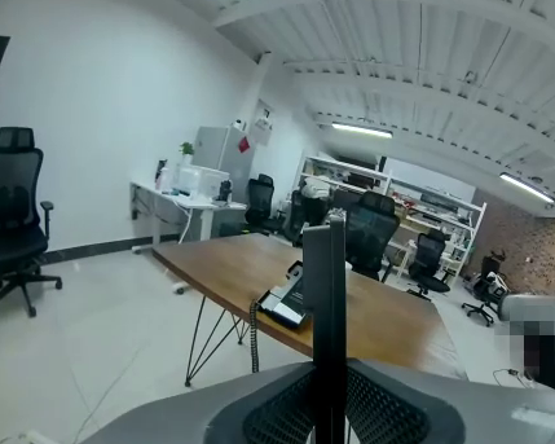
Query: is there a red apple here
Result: no
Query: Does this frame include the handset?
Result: yes
